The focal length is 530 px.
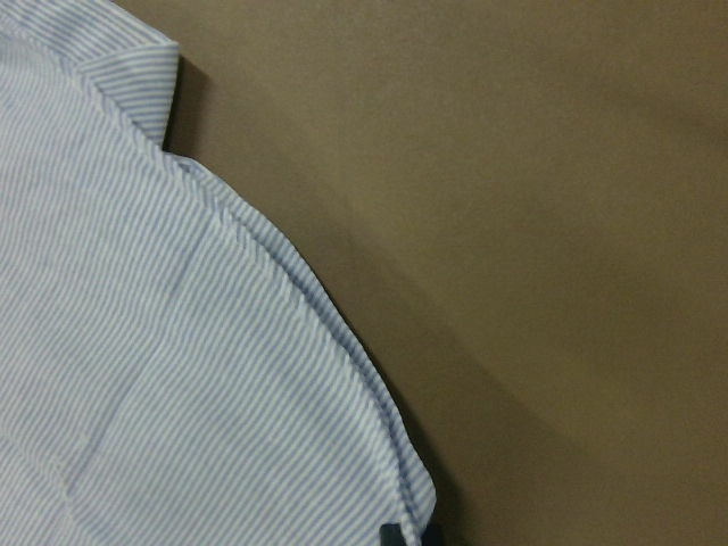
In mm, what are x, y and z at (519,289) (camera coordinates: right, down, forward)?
(43, 5, 148)

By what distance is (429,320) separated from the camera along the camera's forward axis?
6.12 inches

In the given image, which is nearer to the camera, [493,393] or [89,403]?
[493,393]

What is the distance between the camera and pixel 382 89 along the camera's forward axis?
158 millimetres

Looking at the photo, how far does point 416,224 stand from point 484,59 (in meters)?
0.050

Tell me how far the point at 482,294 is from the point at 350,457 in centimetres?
6.1

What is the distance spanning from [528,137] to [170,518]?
16.3cm

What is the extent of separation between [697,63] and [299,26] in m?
0.113

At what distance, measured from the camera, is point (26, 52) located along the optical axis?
0.182 meters

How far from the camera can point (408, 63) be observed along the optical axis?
156 mm

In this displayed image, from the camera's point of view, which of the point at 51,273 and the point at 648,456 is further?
the point at 51,273

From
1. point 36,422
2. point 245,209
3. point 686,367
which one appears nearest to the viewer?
point 686,367

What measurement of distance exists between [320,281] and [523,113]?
7.7cm

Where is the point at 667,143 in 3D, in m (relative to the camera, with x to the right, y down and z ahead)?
(0.078, -0.033, 0.136)

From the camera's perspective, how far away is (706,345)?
13.5cm

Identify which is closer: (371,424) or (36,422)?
(371,424)

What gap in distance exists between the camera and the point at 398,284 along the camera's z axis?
158 mm

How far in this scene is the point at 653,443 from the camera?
0.139m

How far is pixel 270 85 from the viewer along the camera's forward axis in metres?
0.169

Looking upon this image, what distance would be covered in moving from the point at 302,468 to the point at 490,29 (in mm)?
139

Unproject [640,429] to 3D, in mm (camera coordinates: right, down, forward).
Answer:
(73, 42, 139)

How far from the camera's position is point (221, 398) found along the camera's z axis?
0.166m

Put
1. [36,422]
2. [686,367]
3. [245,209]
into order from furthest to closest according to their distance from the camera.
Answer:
[36,422] → [245,209] → [686,367]
